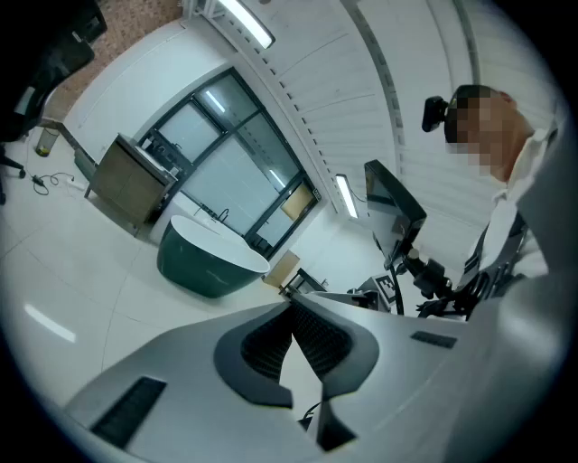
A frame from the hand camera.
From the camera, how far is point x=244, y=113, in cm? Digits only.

190.9

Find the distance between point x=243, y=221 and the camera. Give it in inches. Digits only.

104.5

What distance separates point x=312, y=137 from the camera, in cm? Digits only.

228.6

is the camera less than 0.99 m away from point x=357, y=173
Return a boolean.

false

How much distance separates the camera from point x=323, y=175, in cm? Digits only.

281.8

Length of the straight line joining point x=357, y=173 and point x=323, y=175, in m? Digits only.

0.744

